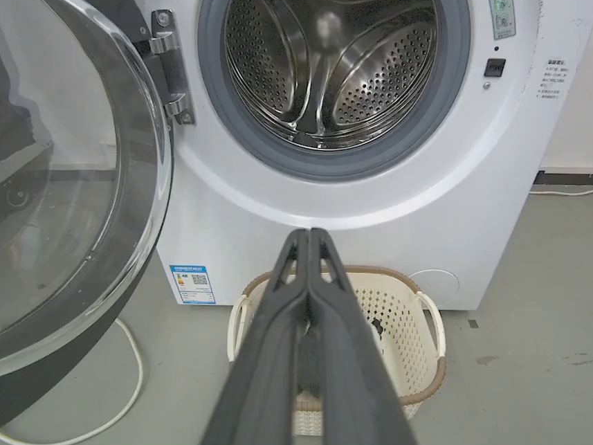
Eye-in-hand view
Pixel x=569, y=297 has a depth from the camera of 70 centimetres.
In this image, the depth of pixel x=393, y=38 is roughly 66 centimetres.
The depth of pixel x=155, y=15 is 41 centimetres.
Pixel x=289, y=136 has a depth from the camera of 54 centimetres.
